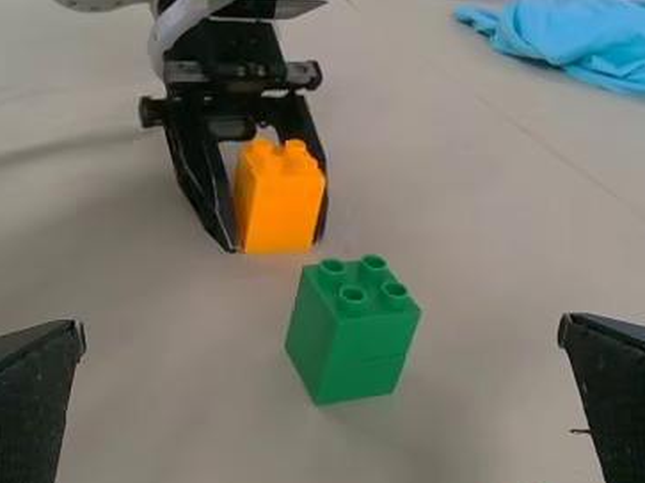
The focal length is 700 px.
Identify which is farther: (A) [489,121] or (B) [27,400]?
(A) [489,121]

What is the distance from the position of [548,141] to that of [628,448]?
1.476 feet

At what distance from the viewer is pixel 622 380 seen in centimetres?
8.9

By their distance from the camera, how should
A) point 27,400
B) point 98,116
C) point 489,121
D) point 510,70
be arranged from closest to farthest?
point 27,400 < point 98,116 < point 489,121 < point 510,70

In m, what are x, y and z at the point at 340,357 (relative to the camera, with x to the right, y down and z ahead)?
(0.005, 0.038, 0.226)

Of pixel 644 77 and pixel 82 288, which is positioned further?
pixel 644 77

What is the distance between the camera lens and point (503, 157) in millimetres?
462

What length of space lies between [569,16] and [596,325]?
0.643 meters

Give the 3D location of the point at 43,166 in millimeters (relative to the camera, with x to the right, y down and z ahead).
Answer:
(-133, -36, 331)

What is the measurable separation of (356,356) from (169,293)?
0.274 ft

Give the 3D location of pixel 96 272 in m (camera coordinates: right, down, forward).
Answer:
(-0.089, 0.012, 0.273)

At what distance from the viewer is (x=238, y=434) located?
0.217 m

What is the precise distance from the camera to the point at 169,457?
0.204 meters

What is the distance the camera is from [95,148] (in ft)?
1.162

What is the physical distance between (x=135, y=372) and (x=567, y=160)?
351mm

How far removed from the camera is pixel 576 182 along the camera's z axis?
45.2cm

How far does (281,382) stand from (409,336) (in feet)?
0.155

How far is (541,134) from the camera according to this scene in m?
0.517

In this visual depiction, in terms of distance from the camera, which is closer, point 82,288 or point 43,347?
point 43,347

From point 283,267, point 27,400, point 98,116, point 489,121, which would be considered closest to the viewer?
point 27,400

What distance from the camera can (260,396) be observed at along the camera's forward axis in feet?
0.766

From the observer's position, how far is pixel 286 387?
240mm

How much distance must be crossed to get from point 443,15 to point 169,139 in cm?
53.1
